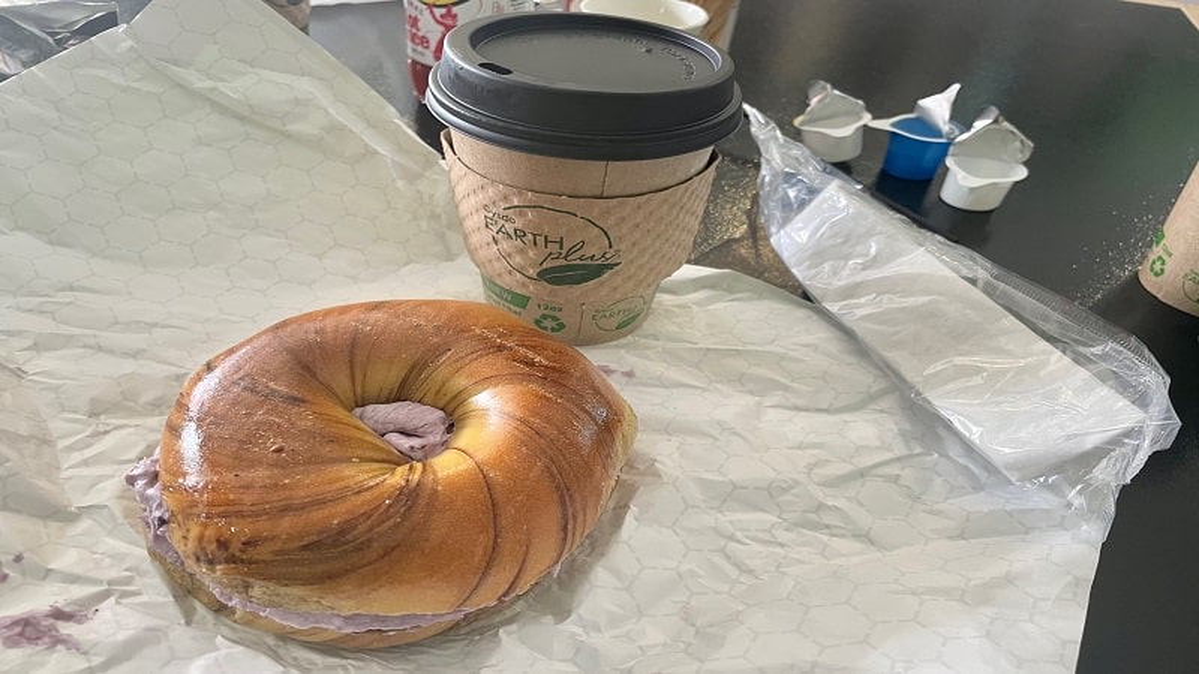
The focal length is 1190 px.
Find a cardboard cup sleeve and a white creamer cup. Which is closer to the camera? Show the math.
Cardboard cup sleeve: at (576, 250), depth ≈ 37.5 cm
White creamer cup: at (979, 181), depth ≈ 47.6 cm
Compare the depths: 37.5 < 47.6
Answer: cardboard cup sleeve
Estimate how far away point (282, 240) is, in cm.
43.1
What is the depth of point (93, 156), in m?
0.41
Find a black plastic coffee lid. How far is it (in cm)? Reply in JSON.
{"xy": [585, 87], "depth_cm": 33.1}
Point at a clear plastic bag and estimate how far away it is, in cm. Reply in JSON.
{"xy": [970, 336], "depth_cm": 39.7}
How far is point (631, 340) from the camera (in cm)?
42.1
